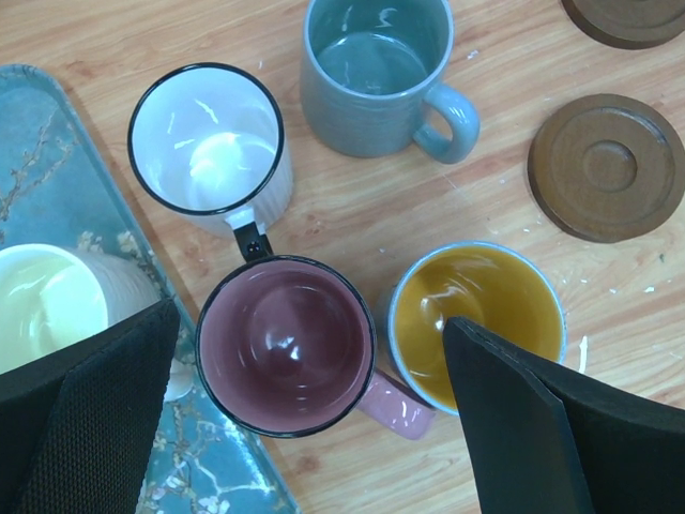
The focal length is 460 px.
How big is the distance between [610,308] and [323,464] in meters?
0.234

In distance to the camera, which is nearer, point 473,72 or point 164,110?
point 164,110

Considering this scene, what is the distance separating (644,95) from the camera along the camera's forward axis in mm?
366

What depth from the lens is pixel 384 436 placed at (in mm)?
327

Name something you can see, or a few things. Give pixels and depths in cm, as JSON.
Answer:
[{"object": "pink cup", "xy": [286, 345], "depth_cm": 32.2}, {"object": "white dark-rimmed cup", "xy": [208, 139], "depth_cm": 30.7}, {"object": "cream cup", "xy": [31, 311], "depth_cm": 30.1}, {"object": "grey-blue cup", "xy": [376, 64], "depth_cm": 35.6}]

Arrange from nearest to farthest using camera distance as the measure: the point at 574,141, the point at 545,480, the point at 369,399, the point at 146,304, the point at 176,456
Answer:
the point at 545,480, the point at 369,399, the point at 146,304, the point at 176,456, the point at 574,141

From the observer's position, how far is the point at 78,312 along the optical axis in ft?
1.041

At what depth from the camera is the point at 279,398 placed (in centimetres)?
27.8

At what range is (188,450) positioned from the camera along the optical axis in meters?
0.316

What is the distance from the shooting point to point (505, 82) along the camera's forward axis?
36.4 cm

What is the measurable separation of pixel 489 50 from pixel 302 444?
329mm

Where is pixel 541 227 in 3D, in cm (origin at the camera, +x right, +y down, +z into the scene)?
(14.6, -2.2, 35.0)

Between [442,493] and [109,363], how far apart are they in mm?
293

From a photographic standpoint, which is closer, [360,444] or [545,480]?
[545,480]

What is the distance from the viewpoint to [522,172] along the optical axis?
1.165ft

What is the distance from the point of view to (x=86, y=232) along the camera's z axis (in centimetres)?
33.4

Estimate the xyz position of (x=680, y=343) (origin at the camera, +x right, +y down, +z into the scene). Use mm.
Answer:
(240, 62, 342)

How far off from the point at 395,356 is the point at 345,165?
0.176 meters
